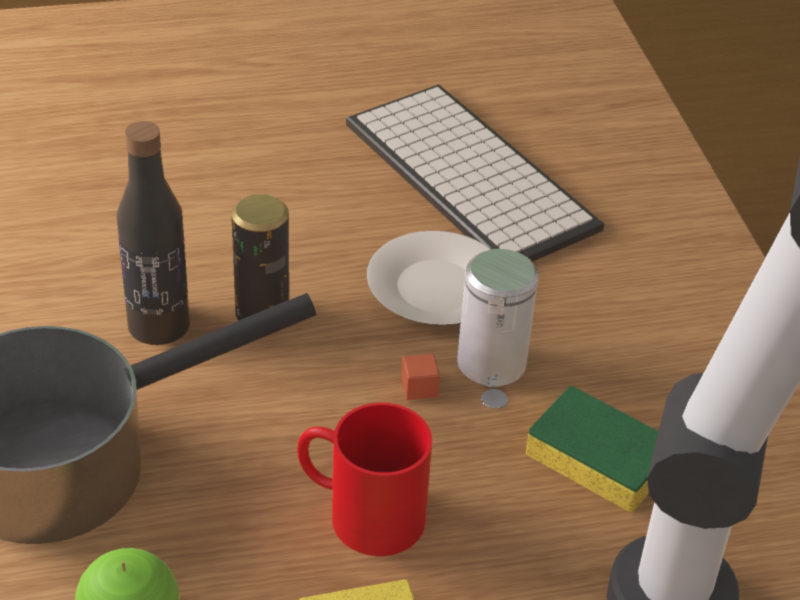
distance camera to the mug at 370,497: 1.3 metres
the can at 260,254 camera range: 1.4 metres
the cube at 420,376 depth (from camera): 1.4 metres
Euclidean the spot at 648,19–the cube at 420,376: 1.9 metres
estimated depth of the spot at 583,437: 1.4 metres
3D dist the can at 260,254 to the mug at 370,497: 0.3 metres
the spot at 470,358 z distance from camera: 1.4 metres
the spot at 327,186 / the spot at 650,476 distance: 0.7 metres
